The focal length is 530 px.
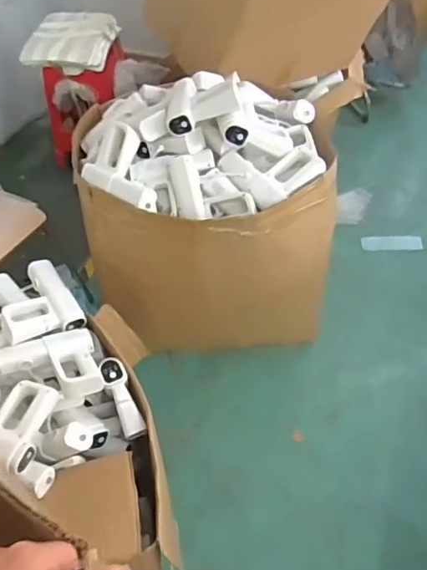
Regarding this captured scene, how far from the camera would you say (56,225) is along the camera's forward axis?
2442 millimetres

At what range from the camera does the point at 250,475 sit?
55.80 inches

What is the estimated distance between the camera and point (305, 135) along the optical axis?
1360 millimetres

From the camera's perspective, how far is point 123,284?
1.46 metres

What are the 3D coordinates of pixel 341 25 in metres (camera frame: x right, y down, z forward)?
(0.431, -0.872, 1.842)

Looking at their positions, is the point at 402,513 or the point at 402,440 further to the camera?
the point at 402,440

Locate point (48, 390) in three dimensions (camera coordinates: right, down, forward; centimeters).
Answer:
(-34.8, 22.3, 111.2)

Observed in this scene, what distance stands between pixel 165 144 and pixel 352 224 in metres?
1.04

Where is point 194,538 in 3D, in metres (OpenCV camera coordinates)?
(-0.048, 0.634, 1.298)

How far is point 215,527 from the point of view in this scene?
4.351 ft

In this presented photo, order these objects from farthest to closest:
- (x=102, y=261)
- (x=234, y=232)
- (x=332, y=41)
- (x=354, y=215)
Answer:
(x=354, y=215)
(x=332, y=41)
(x=102, y=261)
(x=234, y=232)

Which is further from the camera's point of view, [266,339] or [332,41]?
[332,41]

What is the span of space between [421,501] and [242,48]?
1.37 meters

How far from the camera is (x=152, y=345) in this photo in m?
1.54

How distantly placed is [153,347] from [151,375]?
0.269ft

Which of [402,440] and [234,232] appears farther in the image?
[402,440]

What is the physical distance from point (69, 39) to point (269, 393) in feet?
5.14

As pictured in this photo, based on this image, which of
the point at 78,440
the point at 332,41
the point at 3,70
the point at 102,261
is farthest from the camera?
the point at 3,70

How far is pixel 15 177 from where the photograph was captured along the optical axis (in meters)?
2.41

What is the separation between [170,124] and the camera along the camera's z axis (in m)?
1.28

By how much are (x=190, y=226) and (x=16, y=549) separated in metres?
0.99

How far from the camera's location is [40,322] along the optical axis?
4.034ft

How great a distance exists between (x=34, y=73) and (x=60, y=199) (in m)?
0.56
